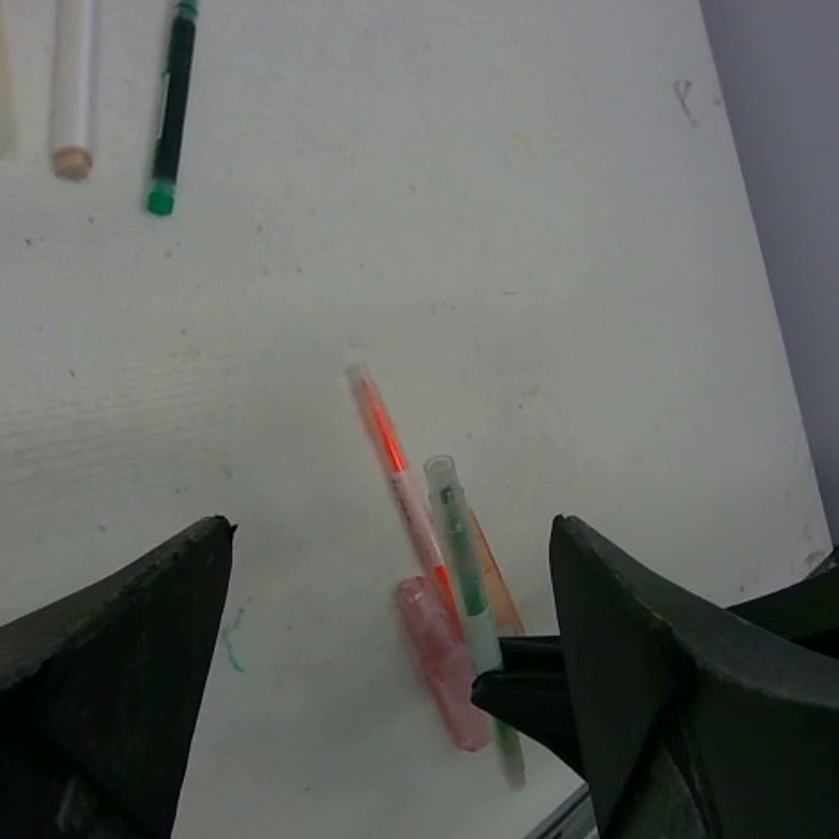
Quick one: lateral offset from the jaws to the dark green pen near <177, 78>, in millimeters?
95 millimeters left.
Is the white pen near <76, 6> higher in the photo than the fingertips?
Yes.
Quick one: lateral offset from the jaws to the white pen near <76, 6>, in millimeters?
127 millimeters left.
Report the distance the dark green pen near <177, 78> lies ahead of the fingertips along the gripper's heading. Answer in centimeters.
20.7 centimeters.
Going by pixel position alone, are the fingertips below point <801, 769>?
No.
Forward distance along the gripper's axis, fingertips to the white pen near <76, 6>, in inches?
8.2 inches.
